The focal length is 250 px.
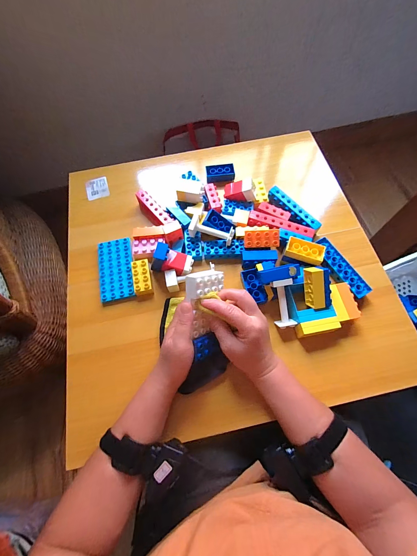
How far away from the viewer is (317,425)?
1.129 feet

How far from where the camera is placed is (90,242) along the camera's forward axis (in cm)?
52.0

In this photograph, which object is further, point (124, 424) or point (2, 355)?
point (2, 355)

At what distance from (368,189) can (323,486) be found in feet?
4.33

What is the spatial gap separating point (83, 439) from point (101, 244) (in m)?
0.34

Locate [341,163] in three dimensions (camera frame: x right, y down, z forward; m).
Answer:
(0.707, -0.610, 1.356)

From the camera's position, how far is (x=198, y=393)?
0.40 meters

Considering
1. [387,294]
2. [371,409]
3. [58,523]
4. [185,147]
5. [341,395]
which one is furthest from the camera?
[185,147]

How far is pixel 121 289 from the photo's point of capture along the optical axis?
47.3cm

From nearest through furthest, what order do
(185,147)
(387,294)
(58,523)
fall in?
1. (58,523)
2. (387,294)
3. (185,147)

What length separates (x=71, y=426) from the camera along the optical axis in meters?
0.40

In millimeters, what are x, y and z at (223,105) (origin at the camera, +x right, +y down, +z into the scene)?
(67, -782, 1155)

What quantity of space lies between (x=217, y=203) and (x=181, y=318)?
27.4 cm

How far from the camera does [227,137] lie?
1000mm

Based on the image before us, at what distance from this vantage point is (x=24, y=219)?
821 millimetres

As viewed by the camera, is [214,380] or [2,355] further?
[2,355]

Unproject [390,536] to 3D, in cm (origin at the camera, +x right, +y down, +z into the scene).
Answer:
(19.3, 27.3, 26.9)

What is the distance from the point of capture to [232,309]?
353 millimetres

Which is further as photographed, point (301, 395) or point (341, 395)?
point (341, 395)

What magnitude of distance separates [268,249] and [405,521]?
0.39 m

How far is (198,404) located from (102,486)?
0.503 ft

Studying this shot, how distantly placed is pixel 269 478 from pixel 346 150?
1.48 meters

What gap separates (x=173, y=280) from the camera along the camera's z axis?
18.02 inches
